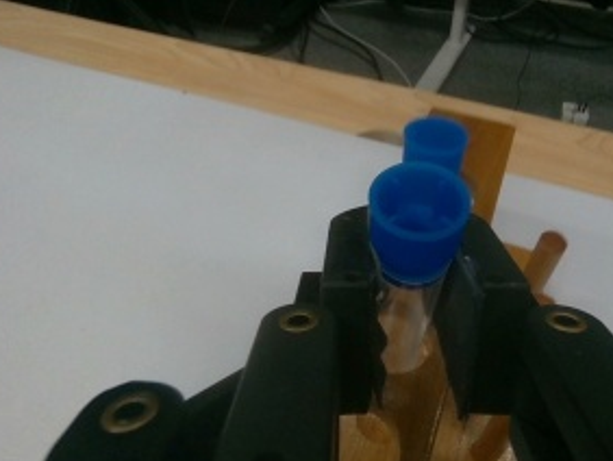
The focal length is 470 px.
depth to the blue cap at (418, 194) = 8.4 centimeters
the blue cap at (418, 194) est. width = 1.5 centimeters
